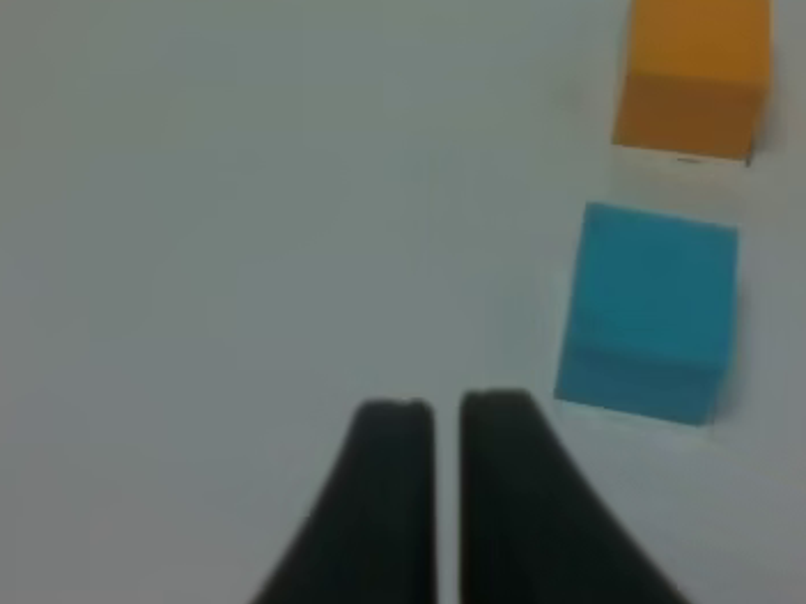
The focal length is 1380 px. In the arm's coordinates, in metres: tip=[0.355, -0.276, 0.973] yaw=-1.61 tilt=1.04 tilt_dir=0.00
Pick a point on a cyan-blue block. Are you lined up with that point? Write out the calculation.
Cyan-blue block: at (651, 320)
Going straight down, the gripper lands: below the picture
Error right in the picture ≈ 0.052 m
Error up in the picture ≈ 0.123 m
Picture right, in the arm's axes = (cos(yaw), sin(yaw)) = (cos(-1.61), sin(-1.61)) = (-0.039, -0.999)
Picture up, in the arm's axes = (-sin(yaw), cos(yaw)) = (0.999, -0.039)
Move = error right · picture right + error up · picture up = 0.052 · (-0.039, -0.999) + 0.123 · (0.999, -0.039) = (0.121, -0.057) m
New position = tip + move = (0.355, -0.276) + (0.121, -0.057) = (0.476, -0.333) m
Length of the move = √(0.121² + (-0.057)²) = 0.134 m
Lined up (within 0.02 m)? 0.134 ≥ 0.02, so no
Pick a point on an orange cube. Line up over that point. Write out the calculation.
Orange cube: at (696, 76)
Going straight down, the gripper lands: below the picture
Error right in the picture ≈ 0.074 m
Error up in the picture ≈ 0.199 m
Picture right, in the arm's axes = (cos(yaw), sin(yaw)) = (cos(-1.61), sin(-1.61)) = (-0.039, -0.999)
Picture up, in the arm's axes = (-sin(yaw), cos(yaw)) = (0.999, -0.039)
Move = error right · picture right + error up · picture up = 0.074 · (-0.039, -0.999) + 0.199 · (0.999, -0.039) = (0.196, -0.082) m
New position = tip + move = (0.355, -0.276) + (0.196, -0.082) = (0.551, -0.358) m
Length of the move = √(0.196² + (-0.082)²) = 0.212 m
Already lined up (within 0.02 m)? 0.212 ≥ 0.02, so no
